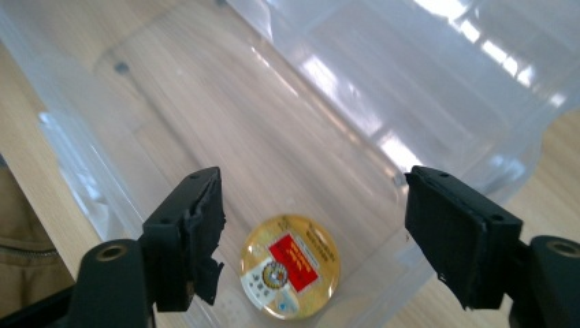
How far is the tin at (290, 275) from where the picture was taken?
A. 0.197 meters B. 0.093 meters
A

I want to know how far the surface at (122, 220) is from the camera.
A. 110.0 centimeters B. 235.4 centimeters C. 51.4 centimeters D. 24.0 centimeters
D

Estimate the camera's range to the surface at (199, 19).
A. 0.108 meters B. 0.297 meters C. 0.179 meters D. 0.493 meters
B

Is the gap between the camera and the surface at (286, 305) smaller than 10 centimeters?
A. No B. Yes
A

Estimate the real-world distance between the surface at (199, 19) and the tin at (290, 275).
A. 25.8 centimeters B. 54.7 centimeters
A

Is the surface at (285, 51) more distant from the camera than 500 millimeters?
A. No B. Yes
A

